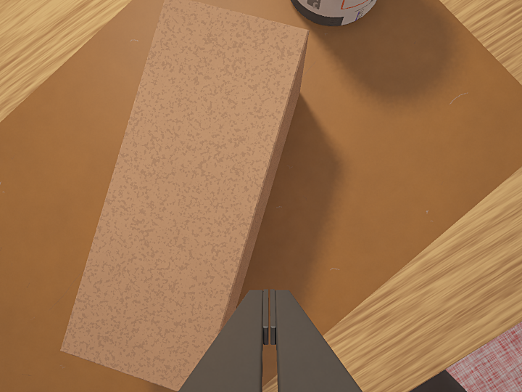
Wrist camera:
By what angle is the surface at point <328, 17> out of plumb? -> 0°
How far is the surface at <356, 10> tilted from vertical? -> 0°
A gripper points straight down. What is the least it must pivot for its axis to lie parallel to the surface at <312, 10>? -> 0°
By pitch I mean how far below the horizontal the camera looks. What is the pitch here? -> 86°
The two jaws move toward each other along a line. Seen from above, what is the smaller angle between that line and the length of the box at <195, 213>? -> 73°
